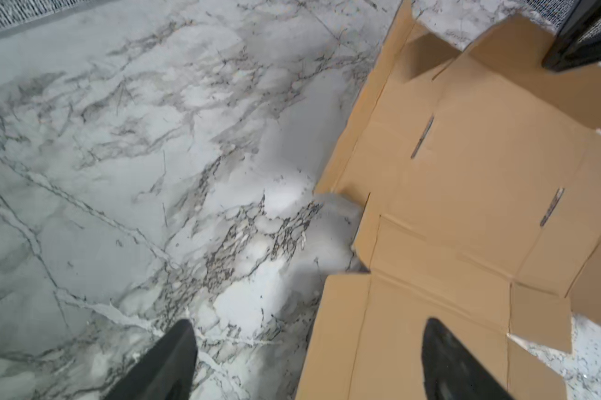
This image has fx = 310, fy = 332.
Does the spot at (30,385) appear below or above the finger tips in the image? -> below
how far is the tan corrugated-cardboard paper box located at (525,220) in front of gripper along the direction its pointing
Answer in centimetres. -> 16.7
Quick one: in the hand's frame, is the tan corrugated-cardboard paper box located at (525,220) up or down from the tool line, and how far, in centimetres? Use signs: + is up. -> -8.9
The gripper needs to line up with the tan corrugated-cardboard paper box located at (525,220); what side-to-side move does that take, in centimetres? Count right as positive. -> 20.4
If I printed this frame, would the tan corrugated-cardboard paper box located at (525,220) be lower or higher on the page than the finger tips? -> higher
